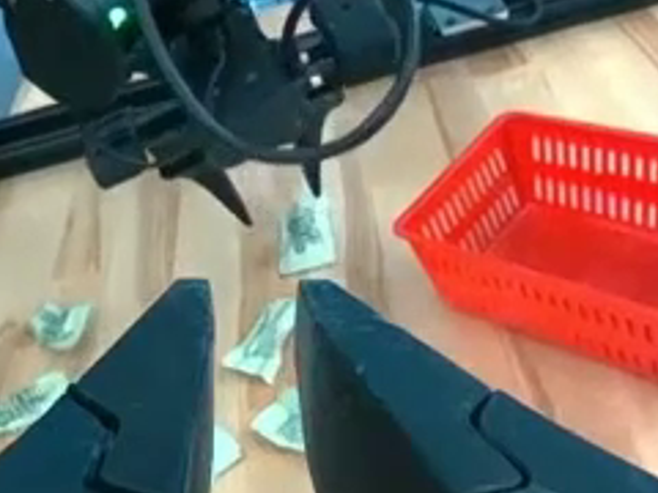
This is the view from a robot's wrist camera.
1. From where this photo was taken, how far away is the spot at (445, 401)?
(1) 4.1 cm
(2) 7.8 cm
(2) 7.8 cm
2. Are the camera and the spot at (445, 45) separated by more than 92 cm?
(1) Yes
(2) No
(2) No
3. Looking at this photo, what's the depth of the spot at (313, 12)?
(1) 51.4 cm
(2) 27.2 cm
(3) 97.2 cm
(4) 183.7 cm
(1) 51.4 cm
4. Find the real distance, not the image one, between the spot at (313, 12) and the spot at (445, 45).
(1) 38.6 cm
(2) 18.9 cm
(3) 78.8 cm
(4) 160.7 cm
(2) 18.9 cm
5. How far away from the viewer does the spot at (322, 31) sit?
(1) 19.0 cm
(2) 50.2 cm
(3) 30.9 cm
(2) 50.2 cm
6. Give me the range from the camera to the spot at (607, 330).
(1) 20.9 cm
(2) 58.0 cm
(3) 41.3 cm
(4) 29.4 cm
(3) 41.3 cm
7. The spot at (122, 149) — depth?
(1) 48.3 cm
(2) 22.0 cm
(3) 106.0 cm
(1) 48.3 cm
